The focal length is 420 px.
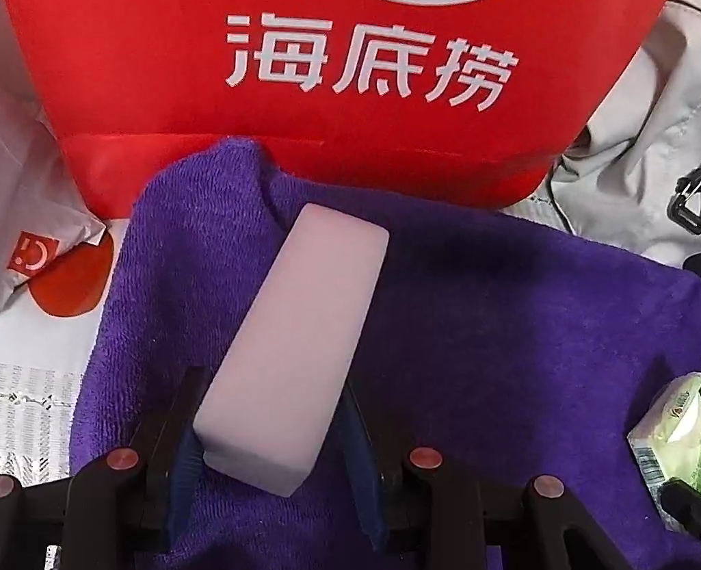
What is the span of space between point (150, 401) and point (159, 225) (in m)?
0.058

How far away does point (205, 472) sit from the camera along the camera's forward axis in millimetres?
123

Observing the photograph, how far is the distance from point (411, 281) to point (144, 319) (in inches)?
4.37

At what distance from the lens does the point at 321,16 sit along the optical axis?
99 mm

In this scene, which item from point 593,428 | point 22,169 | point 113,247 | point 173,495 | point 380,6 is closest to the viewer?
point 173,495

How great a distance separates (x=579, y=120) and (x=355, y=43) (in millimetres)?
111

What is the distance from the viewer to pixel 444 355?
177 mm

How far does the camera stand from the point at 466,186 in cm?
18.3

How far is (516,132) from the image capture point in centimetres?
15.7

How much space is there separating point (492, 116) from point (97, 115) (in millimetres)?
144

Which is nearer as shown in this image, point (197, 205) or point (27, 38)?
point (27, 38)

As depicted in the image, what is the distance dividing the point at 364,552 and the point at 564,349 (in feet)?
0.452

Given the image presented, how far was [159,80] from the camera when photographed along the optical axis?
108 millimetres

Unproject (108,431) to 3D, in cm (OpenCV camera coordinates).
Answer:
(-6.7, 4.3, 10.1)

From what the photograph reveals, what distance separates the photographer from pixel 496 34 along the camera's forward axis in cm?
11.1

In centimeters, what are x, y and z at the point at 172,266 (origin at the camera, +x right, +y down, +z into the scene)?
(-5.8, -0.6, 13.0)

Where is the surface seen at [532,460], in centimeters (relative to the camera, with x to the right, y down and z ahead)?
(8.6, 7.8, 16.7)

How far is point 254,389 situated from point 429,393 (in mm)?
94

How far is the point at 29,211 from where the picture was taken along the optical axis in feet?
0.448

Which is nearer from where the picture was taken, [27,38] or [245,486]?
[27,38]

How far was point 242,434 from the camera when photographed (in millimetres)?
87

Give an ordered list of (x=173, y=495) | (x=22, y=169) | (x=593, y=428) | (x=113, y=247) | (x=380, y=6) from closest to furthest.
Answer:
(x=173, y=495)
(x=380, y=6)
(x=22, y=169)
(x=113, y=247)
(x=593, y=428)

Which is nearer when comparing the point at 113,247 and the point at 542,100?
the point at 542,100
